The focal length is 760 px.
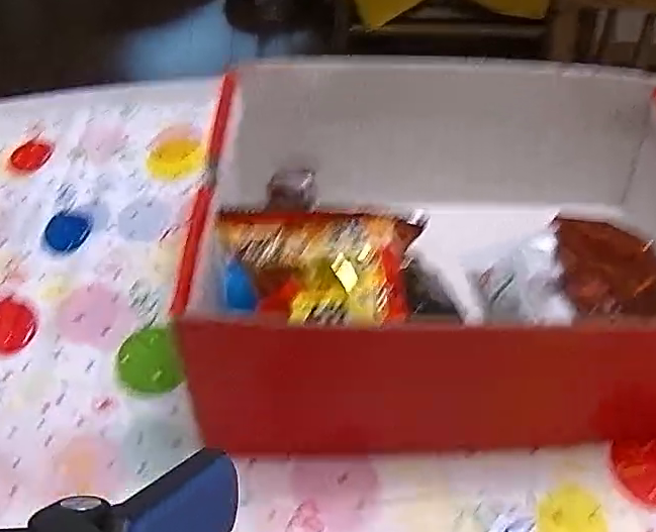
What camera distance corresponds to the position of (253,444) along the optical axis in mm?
360

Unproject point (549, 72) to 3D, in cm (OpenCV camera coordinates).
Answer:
(13.5, -12.2, 44.8)

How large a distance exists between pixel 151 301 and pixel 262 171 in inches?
4.44

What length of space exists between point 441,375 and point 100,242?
0.272m

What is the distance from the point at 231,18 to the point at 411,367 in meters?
2.345

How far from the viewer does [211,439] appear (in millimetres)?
358

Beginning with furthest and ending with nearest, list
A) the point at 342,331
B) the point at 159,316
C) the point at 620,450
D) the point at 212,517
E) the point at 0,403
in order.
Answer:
the point at 159,316
the point at 0,403
the point at 620,450
the point at 342,331
the point at 212,517

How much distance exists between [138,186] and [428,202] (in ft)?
0.679

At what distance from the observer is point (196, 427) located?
0.383 meters

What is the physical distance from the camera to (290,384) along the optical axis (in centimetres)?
32.1

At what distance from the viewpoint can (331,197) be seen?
1.669ft

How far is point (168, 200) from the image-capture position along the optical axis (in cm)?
52.2

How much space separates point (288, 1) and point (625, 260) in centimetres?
219.4

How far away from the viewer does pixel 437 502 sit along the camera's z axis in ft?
1.144

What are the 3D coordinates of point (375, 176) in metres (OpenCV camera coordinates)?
(0.031, -0.059, 0.498)

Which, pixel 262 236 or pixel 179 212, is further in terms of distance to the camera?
pixel 179 212

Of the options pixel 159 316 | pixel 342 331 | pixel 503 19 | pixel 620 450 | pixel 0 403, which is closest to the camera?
pixel 342 331

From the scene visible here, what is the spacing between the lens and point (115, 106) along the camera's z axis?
61.6cm

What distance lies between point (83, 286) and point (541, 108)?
1.021 ft

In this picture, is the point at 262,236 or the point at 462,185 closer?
the point at 262,236

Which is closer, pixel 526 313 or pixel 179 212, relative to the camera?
pixel 526 313

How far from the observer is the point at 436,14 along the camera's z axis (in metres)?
2.106

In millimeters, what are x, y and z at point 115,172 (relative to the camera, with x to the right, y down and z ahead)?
(-160, -69, 547)
